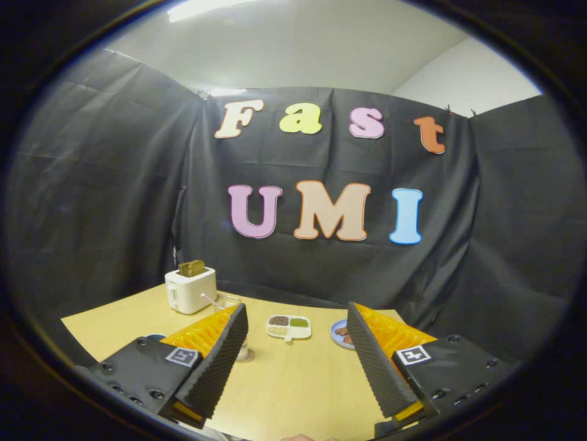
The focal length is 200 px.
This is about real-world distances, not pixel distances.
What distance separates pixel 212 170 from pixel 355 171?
781mm

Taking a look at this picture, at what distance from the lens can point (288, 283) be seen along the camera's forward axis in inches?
37.86

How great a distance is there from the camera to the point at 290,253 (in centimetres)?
95.3

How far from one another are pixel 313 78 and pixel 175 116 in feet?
3.046

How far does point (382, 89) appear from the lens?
0.930 meters

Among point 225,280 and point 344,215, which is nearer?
point 344,215

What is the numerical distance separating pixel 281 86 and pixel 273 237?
1.110m

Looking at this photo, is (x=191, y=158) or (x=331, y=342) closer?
(x=331, y=342)

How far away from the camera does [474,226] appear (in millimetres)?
682

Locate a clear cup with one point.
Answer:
[229, 302]

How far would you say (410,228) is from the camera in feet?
2.664

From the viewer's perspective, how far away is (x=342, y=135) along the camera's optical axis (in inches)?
36.11

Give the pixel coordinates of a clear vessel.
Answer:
[244,351]

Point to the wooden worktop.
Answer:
[298, 392]

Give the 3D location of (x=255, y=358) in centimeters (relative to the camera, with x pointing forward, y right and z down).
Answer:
(41.8, -11.0, 42.9)

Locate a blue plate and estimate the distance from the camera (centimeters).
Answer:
(341, 334), 55.0 centimeters

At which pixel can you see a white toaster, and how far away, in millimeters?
(189, 290), 605 millimeters

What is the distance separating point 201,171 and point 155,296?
818mm

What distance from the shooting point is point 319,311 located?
2.467ft

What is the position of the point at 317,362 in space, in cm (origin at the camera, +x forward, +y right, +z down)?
(41.5, 6.1, 44.6)

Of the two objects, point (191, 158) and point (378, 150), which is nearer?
point (378, 150)

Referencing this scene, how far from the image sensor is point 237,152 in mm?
1043
